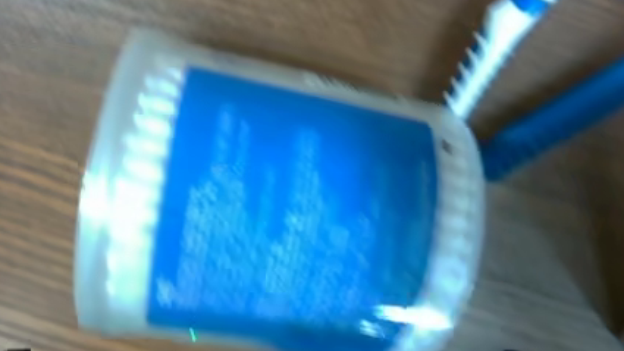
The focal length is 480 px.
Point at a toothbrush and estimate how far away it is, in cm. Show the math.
Position in the image: (516, 12)
Endpoints: (494, 3), (528, 30)
Apparent size = sqrt((528 - 494)^2 + (30 - 3)^2) = 43 px
Physical size ≈ 1.3 cm
Depth = focal length * physical size / apparent size = 480 * 1.3 / 43 = 14.5 cm
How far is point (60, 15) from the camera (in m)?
0.149
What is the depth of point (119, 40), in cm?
15.2
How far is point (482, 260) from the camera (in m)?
0.190
